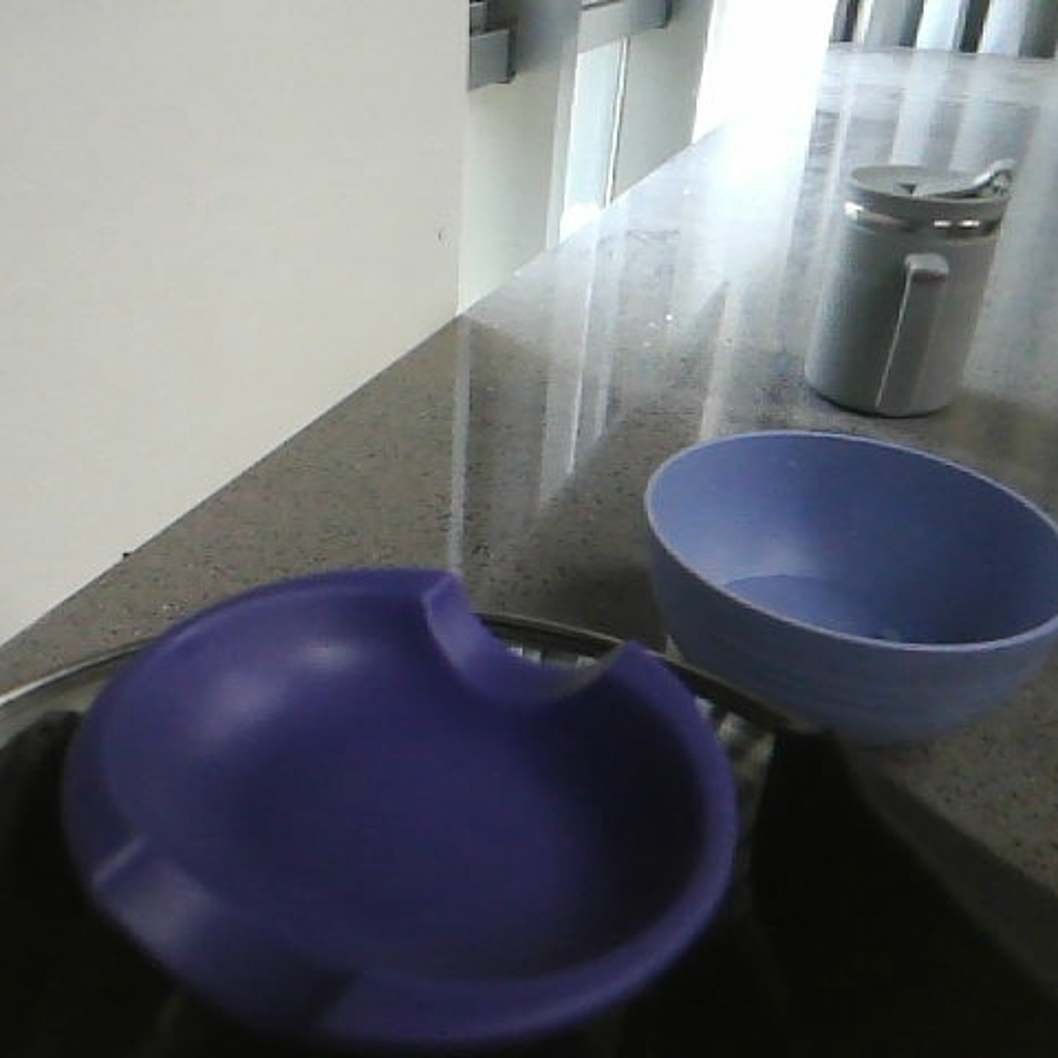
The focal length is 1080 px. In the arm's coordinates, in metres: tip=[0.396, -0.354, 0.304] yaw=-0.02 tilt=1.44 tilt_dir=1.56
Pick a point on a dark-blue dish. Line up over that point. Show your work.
Dark-blue dish: at (391, 805)
Spot straight below the gripper: (431, 793)
Offset right in the image ≈ -0.004 m
Offset up in the image ≈ -0.005 m
Image right, in the arm's axes = (cos(yaw), sin(yaw)) = (cos(-0.02), sin(-0.02)) = (1.000, -0.020)
Image up, in the arm's axes = (-sin(yaw), cos(yaw)) = (0.020, 1.000)
Move = offset right × image right + offset up × image up = -0.004 × (1.000, -0.020) + (-0.005) × (0.020, 1.000) = (-0.004, -0.005) m
Goal = tip + move = (0.396, -0.354) + (-0.004, -0.005) = (0.392, -0.359) m
Distance to move = √((-0.004)² + (-0.005)²) = 0.006 m
Lined up to begin with (within 0.02 m)? 0.006 < 0.02, so yes
